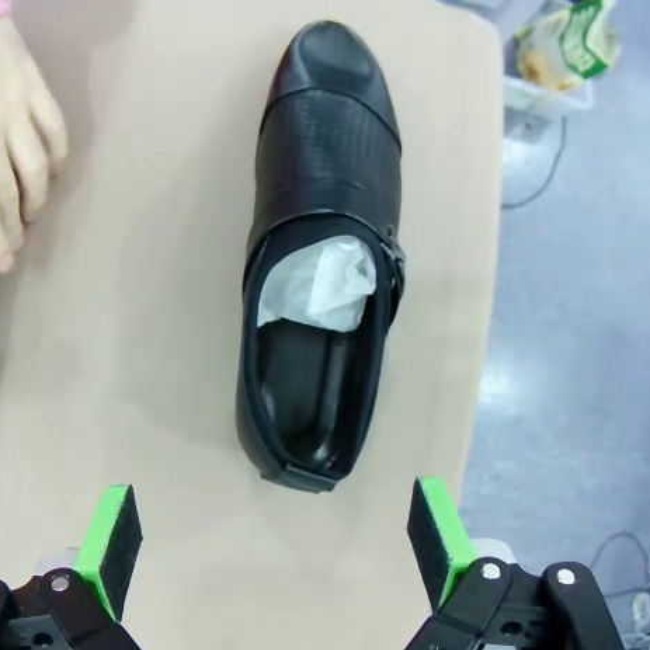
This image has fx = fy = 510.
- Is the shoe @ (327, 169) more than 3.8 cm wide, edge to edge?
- yes
